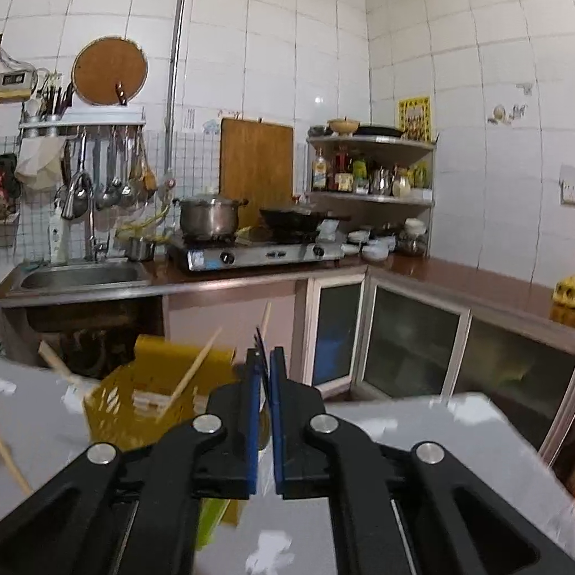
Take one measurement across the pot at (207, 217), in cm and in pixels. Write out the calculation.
Real span ≈ 16.9 cm
Opposite edges: (210, 195), (213, 237)
Span in pixels = √((213 − 210)² + (237 − 195)²) = 42 px
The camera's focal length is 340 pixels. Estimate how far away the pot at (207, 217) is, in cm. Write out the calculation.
Distance from the camera = focal length × real span ÷ span in pixels = 340 × 16.9 ÷ 42 = 136.8 cm
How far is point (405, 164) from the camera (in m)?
1.869
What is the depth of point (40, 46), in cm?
113.1
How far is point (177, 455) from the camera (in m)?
0.062
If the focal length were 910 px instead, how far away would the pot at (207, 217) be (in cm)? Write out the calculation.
Distance from the camera = focal length × real span ÷ span in pixels = 910 × 16.9 ÷ 42 = 366.2 cm
